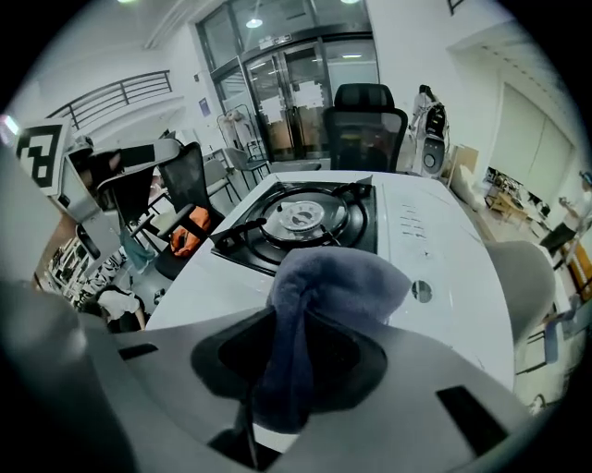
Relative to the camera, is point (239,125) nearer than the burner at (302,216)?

Nope

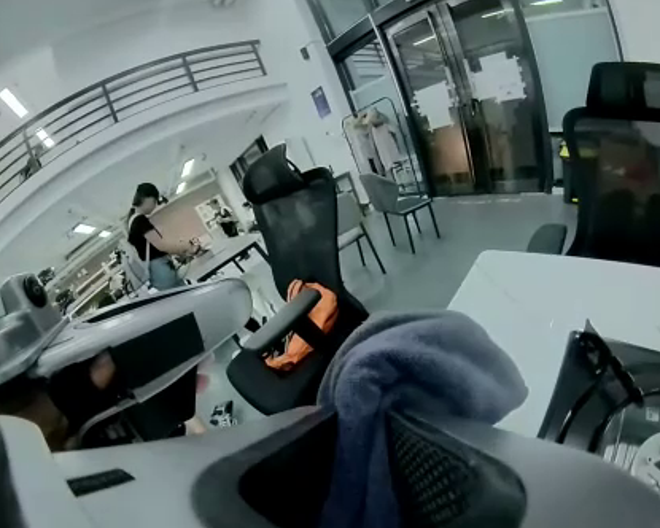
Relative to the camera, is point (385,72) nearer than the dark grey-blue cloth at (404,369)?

Nope

